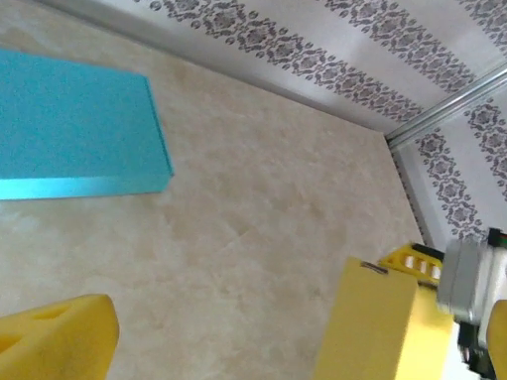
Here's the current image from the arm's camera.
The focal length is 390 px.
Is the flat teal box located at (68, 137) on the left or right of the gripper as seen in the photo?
Left!

